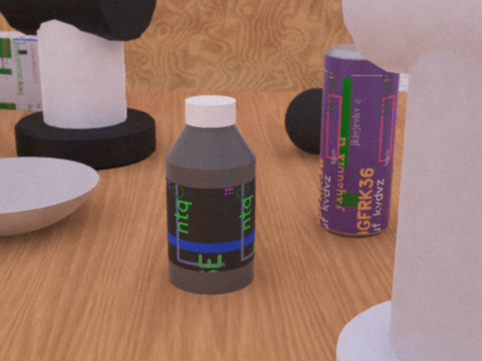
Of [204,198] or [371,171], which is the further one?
[371,171]

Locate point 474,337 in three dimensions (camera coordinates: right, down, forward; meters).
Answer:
(0.090, 0.060, 0.282)

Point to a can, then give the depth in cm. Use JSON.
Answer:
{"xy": [356, 144], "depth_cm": 50.5}

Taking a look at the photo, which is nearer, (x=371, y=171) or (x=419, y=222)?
(x=419, y=222)

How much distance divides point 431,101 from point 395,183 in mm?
392

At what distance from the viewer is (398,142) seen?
31.16 inches

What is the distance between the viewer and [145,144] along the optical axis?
2.334 ft

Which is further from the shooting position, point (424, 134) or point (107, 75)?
point (107, 75)

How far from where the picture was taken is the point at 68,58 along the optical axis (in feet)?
2.215

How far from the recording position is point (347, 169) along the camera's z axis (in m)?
0.512

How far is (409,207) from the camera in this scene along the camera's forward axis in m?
0.289

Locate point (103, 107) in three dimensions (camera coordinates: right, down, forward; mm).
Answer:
(-131, -69, 697)

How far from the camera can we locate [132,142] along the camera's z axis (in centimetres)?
69.5

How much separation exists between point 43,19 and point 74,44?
0.037 m

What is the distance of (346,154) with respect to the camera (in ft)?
1.671

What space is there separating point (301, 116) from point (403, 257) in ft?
1.387

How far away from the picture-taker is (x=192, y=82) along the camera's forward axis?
3.774 ft

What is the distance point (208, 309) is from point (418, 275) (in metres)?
0.166
